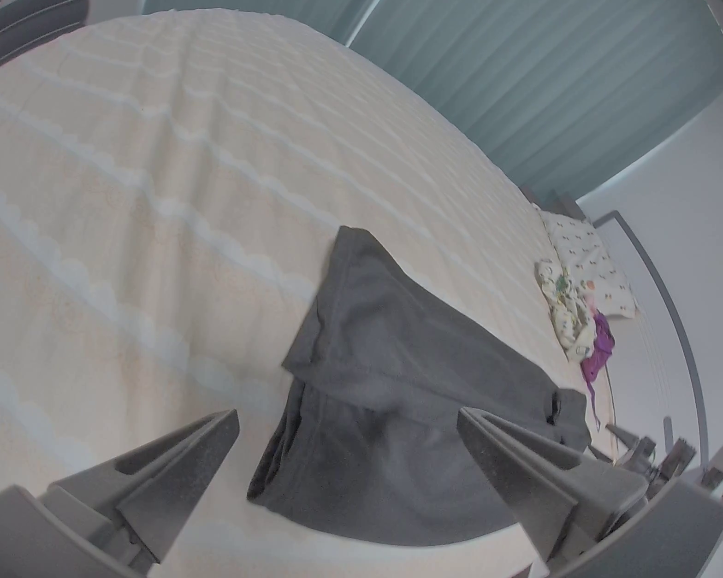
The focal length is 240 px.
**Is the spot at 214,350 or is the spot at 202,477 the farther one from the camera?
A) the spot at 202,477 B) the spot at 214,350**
B

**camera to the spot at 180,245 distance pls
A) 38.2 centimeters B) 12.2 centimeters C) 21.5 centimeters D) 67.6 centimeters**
B

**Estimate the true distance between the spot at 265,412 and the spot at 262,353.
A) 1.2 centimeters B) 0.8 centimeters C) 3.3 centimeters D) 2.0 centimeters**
C

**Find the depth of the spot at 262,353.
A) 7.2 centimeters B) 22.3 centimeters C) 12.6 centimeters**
C

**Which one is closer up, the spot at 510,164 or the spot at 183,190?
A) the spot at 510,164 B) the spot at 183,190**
B

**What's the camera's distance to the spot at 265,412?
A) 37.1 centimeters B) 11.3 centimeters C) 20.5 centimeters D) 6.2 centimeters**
B

